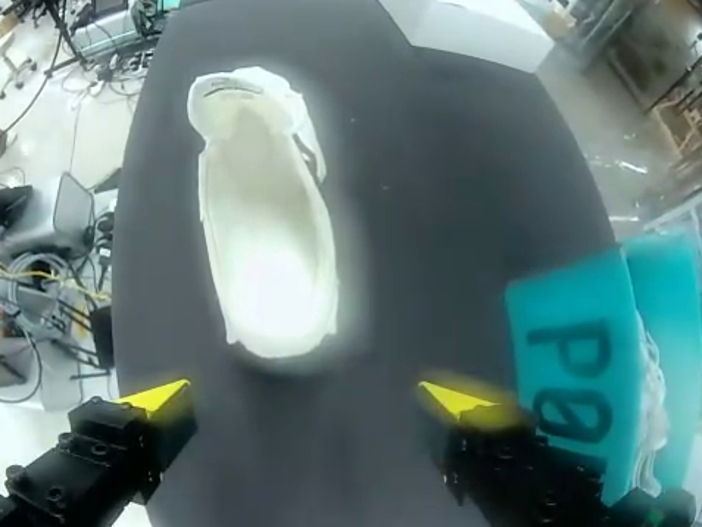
[request] Tell me the distance from the viewpoint to point x=177, y=187. Use centimetres.
[reply] 27.2
[request] Give me the range from the camera to point x=283, y=365. Use centimetres.
[reply] 24.9
[request] Any idea how far point x=197, y=298 is from point x=127, y=348? Use centimetres.
[reply] 8.7
